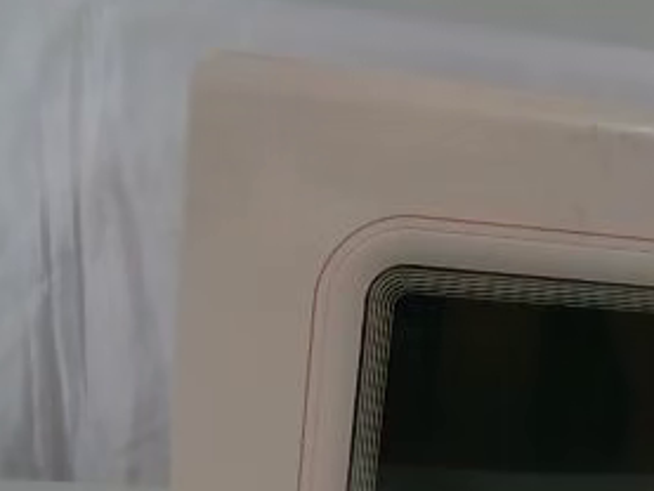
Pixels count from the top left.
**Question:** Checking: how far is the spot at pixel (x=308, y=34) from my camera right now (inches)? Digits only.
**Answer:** 24.9

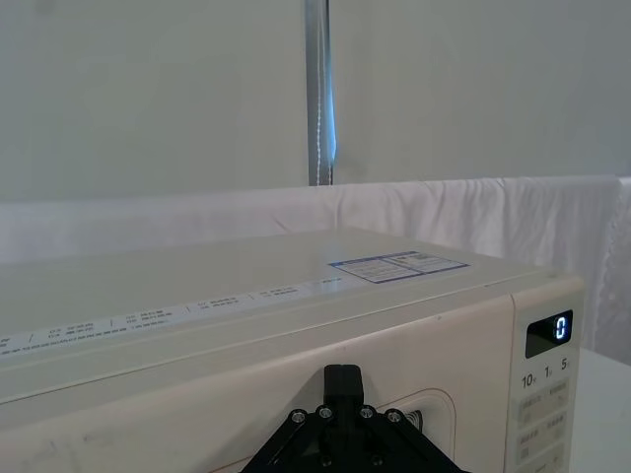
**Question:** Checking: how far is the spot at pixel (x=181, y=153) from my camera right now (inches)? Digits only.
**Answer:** 28.6

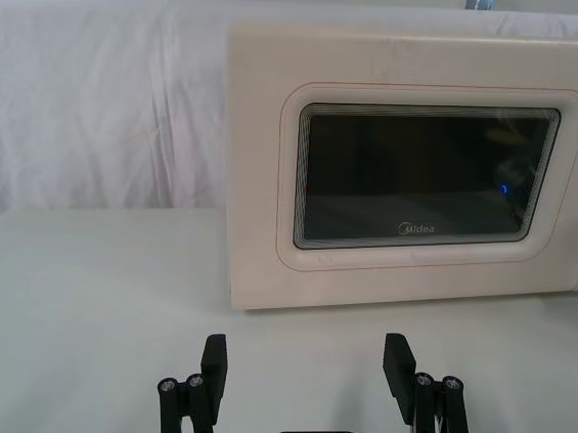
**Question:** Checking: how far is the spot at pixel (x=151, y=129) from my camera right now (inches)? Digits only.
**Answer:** 25.3

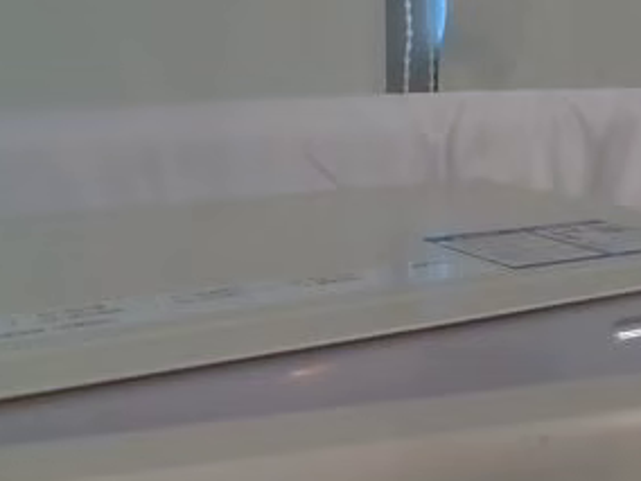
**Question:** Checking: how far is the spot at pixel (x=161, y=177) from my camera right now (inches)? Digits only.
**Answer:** 21.6

